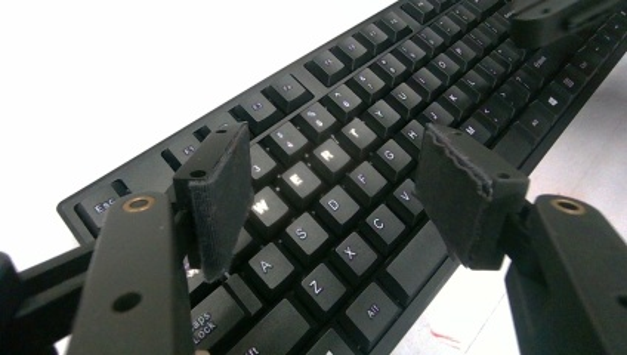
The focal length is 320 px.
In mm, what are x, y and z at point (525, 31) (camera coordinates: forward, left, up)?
(154, -102, 71)

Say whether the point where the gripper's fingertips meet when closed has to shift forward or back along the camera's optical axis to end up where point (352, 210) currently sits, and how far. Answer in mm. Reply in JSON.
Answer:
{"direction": "forward", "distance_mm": 28}

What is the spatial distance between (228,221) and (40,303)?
4.2 centimetres

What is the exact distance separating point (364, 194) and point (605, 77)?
0.655ft

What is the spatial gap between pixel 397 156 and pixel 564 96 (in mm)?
123

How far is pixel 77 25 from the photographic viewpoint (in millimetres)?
184

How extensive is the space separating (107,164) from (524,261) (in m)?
0.166

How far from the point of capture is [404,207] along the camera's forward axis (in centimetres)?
14.2

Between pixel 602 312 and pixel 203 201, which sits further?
pixel 203 201

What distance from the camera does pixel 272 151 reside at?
0.146 meters

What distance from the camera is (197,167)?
80 mm

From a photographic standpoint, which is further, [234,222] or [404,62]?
[404,62]

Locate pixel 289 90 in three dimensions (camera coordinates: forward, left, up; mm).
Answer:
(158, 12, 43)

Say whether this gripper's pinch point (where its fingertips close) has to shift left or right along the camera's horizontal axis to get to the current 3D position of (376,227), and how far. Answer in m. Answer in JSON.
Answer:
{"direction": "right", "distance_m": 0.022}

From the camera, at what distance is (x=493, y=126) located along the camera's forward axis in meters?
0.171

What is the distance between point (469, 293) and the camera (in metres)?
0.149

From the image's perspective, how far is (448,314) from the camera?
14.3 centimetres

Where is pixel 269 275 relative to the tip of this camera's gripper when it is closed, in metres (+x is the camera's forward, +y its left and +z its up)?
(0.013, 0.021, -0.042)

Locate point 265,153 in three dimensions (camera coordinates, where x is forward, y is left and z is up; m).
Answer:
(0.142, 0.021, 0.011)

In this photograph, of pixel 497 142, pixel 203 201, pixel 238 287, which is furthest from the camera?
pixel 497 142

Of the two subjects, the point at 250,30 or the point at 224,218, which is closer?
the point at 224,218

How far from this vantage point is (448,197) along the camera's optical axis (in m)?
0.089

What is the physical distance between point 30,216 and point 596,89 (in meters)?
0.343

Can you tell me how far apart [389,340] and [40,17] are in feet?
0.816

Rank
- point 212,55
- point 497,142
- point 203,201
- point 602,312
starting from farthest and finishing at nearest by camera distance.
point 212,55 → point 497,142 → point 203,201 → point 602,312

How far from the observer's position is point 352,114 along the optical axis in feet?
0.528

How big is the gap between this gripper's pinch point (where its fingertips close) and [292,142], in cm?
4.2
